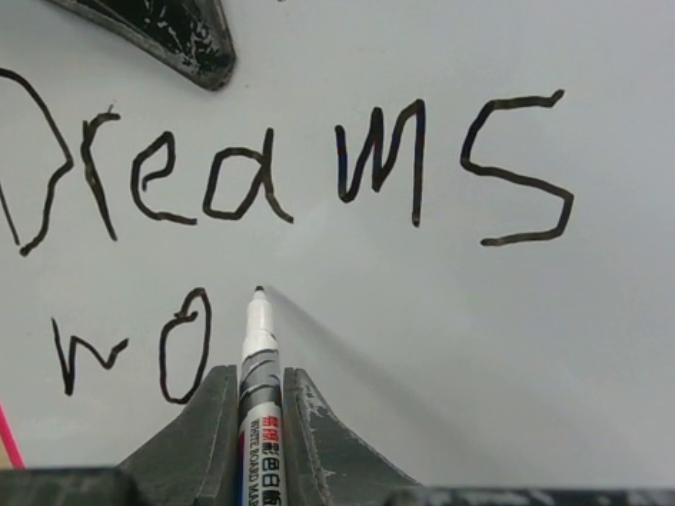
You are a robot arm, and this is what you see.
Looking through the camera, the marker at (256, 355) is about 0.15 meters away.
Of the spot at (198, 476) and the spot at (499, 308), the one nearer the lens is the spot at (198, 476).
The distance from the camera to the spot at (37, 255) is 0.21 meters.
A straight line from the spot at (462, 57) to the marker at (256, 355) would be 0.09 meters long.
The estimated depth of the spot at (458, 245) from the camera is 0.18 meters.
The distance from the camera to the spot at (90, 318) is 0.22 meters.
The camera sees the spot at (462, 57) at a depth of 0.16 meters.
